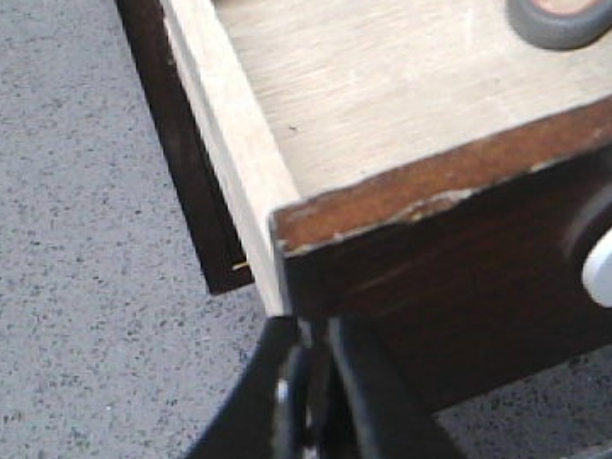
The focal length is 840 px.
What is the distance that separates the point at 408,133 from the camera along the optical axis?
229 mm

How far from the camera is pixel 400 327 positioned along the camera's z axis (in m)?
0.150

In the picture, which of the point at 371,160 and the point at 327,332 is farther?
the point at 371,160

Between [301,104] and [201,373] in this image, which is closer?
[301,104]

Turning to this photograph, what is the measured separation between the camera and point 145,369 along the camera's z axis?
13.09 inches

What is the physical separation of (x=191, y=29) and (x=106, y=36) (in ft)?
1.028

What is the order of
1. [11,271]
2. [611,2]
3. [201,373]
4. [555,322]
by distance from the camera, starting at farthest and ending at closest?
1. [11,271]
2. [201,373]
3. [611,2]
4. [555,322]

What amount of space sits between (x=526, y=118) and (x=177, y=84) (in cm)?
10.8

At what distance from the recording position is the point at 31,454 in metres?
0.316

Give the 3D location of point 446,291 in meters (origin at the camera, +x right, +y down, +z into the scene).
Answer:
(0.024, 0.011, 0.147)

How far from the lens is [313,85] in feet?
0.778

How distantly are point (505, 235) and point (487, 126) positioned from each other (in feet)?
0.319

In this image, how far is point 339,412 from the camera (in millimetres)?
94

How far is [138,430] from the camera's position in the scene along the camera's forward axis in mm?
318

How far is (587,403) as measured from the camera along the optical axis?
306mm

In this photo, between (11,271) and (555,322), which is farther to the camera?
(11,271)

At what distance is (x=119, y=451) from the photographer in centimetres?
31.3

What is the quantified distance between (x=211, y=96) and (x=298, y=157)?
0.213 ft

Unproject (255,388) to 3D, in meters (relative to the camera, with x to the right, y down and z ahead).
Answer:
(-0.005, 0.017, 0.093)

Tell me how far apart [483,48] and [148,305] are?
0.586ft

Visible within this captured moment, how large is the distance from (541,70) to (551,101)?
0.012m

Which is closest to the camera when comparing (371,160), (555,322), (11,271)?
(555,322)

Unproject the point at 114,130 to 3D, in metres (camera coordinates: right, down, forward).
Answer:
(-0.096, -0.050, 0.417)
